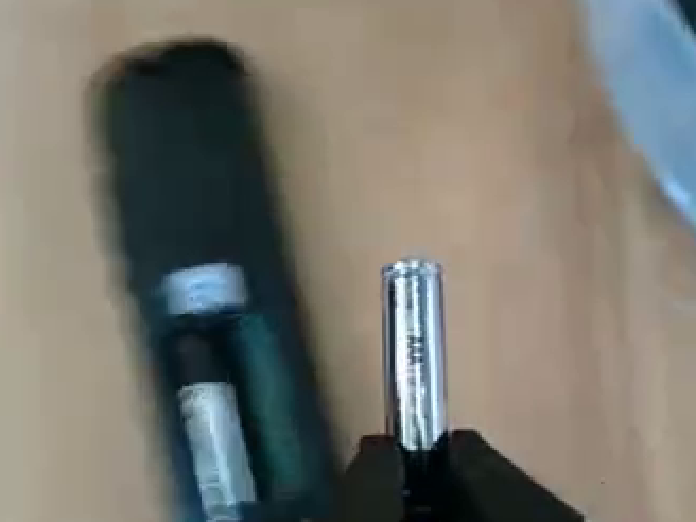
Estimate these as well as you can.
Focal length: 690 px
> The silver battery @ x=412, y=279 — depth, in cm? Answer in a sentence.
Along the camera's viewing axis, the silver battery @ x=412, y=279 is 10.7 cm out.
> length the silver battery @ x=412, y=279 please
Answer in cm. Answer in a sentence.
The true length of the silver battery @ x=412, y=279, not its pixel size, is 2.9 cm.
